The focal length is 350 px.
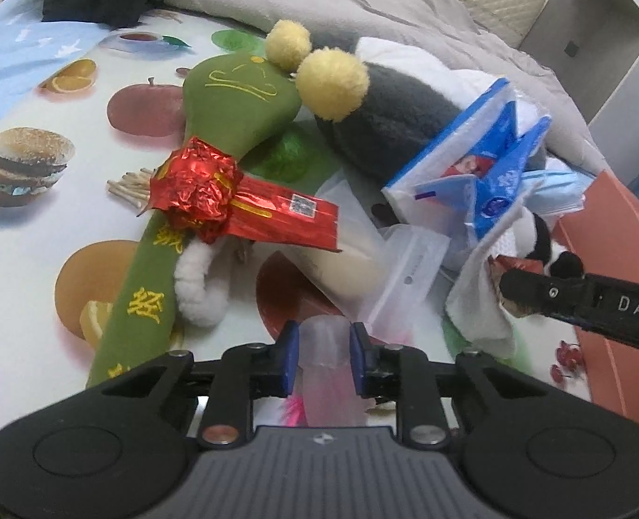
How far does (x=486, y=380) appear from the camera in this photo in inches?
3.10

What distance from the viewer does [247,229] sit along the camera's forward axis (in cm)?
16.5

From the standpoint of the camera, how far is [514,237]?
265 mm

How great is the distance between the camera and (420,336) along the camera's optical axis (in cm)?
21.6

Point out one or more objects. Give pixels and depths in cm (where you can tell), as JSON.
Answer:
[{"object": "green plush stick", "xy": [214, 142]}, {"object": "crumpled red foil packet", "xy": [237, 203], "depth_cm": 17.8}, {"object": "tablecloth", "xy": [12, 245]}]

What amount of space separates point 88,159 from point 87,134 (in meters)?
0.031

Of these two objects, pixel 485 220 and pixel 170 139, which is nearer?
pixel 485 220

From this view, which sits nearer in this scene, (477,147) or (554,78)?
(477,147)

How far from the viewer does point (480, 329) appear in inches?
8.39

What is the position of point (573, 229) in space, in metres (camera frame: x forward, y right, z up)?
(0.326, 0.291, 0.032)

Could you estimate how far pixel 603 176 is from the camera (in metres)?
0.290

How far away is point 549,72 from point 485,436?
1.531 meters

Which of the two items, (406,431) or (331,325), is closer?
(406,431)

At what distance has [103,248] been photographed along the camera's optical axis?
174mm

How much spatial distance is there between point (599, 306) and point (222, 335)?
178 millimetres

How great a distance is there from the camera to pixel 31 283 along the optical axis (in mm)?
143

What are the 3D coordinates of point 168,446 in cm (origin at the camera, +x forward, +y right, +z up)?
(5.4, -2.8, -3.5)

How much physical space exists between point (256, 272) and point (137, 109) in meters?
0.188
